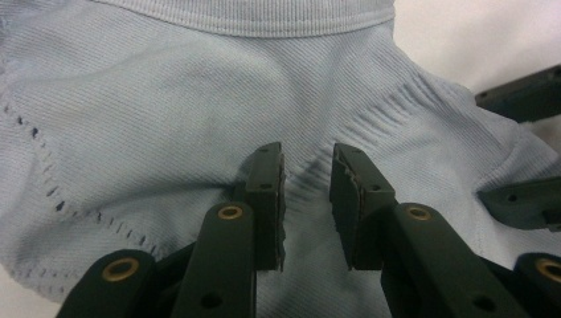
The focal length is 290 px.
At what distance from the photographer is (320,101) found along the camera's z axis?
0.400ft

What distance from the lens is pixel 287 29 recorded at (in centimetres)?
11.8

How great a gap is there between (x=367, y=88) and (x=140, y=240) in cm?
10.7

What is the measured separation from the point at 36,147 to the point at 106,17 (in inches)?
2.18

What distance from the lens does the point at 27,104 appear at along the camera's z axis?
97 mm

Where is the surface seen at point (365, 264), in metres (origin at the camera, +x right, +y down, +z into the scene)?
(0.024, 0.029, 0.080)

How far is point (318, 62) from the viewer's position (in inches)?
4.77

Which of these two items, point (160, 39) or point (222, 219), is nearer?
point (222, 219)

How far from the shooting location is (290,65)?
0.393 ft

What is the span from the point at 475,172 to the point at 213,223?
0.391 ft

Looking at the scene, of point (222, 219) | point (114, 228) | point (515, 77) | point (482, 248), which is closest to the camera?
point (222, 219)

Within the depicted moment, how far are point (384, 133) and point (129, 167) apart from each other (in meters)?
0.102

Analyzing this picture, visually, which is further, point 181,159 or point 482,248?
point 482,248

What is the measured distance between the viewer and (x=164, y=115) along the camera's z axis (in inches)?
4.03

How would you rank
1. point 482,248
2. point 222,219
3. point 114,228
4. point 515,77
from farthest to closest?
1. point 515,77
2. point 482,248
3. point 114,228
4. point 222,219

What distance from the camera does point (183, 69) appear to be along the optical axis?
0.111 m

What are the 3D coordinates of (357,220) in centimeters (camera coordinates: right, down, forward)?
(2.1, 1.6, 7.7)

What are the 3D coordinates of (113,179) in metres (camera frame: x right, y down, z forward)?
(-0.056, 0.007, 0.095)

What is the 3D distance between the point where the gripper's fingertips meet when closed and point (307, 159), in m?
0.010

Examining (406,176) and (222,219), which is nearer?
(222,219)

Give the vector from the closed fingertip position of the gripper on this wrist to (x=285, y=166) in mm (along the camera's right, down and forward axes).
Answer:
(-8, -5, 5)

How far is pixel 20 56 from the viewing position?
106 millimetres

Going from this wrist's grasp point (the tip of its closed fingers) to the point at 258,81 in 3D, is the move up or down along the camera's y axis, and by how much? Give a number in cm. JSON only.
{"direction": "up", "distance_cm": 3.9}

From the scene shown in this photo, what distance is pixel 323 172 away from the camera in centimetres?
12.0

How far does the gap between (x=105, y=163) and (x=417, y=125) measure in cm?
12.7

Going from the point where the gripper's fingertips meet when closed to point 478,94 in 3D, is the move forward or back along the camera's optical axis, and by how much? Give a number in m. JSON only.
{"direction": "forward", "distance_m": 0.023}

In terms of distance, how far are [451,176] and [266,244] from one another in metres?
0.093
